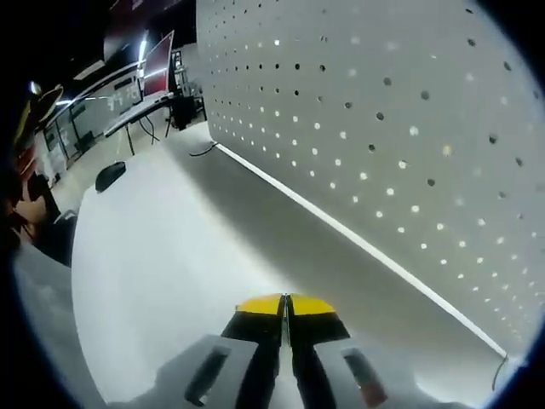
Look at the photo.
Is the pegboard near <410, 128> at less than 4.5 centimeters from the camera?
[A] No
[B] Yes
Answer: [A]
Is pixel <226, 118> at less than 10 centimeters from the camera?
[A] Yes
[B] No
Answer: [B]
Is pixel <301, 93> at less than 6 centimeters from the camera?
[A] No
[B] Yes
Answer: [A]
Is pixel <174, 167> at less than 60 centimeters from the camera?
[A] Yes
[B] No
Answer: [A]
Is pixel <433, 198> at less than 17 centimeters from the camera?
[A] Yes
[B] No
Answer: [A]
Is pixel <341, 128> at less than 30 centimeters from the camera?
[A] No
[B] Yes
Answer: [B]
What depth would a depth sensor at the camera report for pixel <263, 207>?
[A] 21.7 centimeters
[B] 45.6 centimeters
[C] 10.3 centimeters
[D] 96.1 centimeters
Answer: [A]
6 centimeters: is pixel <406, 313> farther than that from the camera?
[A] Yes
[B] No
Answer: [A]
